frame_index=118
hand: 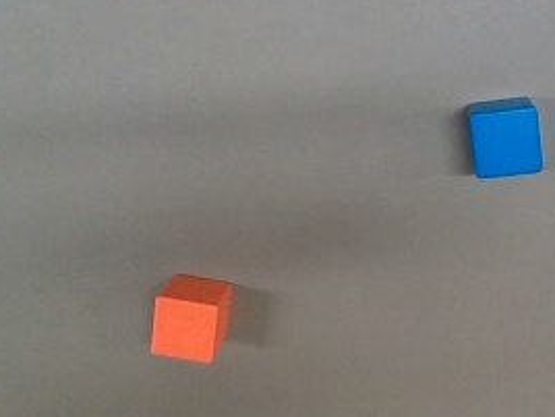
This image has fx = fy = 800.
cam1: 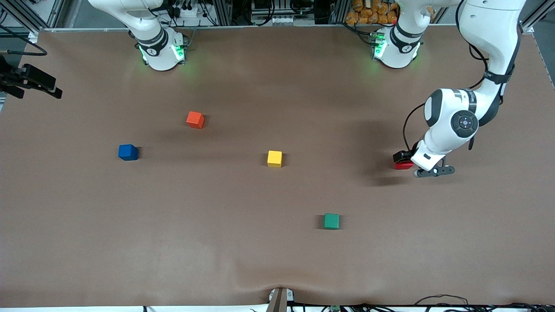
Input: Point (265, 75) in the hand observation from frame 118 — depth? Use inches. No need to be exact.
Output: approximately 25 inches
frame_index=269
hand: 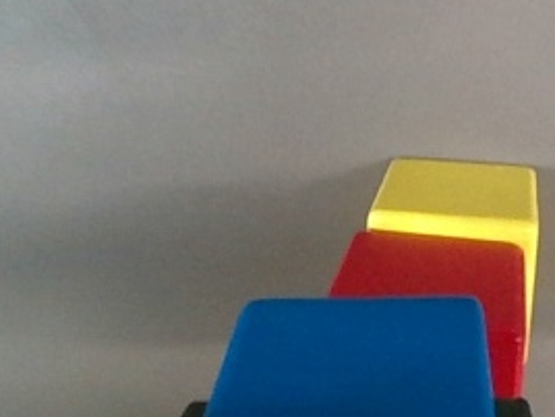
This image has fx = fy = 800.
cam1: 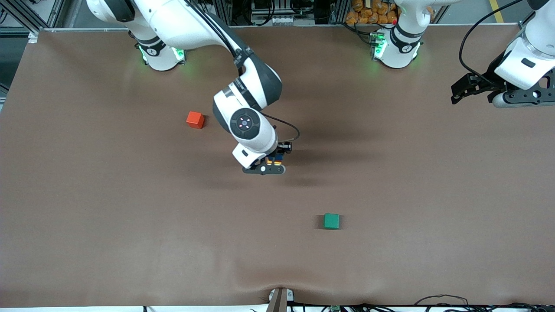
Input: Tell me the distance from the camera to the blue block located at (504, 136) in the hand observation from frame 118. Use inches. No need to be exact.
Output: approximately 22 inches
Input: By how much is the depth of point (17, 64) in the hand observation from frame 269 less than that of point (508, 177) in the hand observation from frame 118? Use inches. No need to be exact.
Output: 13 inches
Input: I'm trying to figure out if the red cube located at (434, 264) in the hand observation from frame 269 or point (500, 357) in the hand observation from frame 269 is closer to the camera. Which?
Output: point (500, 357) in the hand observation from frame 269
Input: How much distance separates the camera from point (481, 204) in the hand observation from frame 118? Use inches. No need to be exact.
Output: approximately 25 inches
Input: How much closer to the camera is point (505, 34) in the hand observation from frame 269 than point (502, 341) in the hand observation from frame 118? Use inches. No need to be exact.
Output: 16 inches
